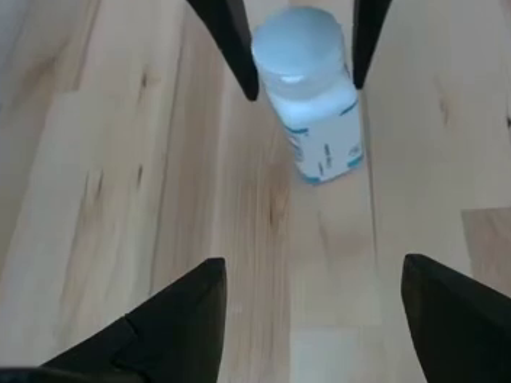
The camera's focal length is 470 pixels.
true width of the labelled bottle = 3.6 centimeters
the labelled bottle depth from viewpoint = 19.7 centimeters
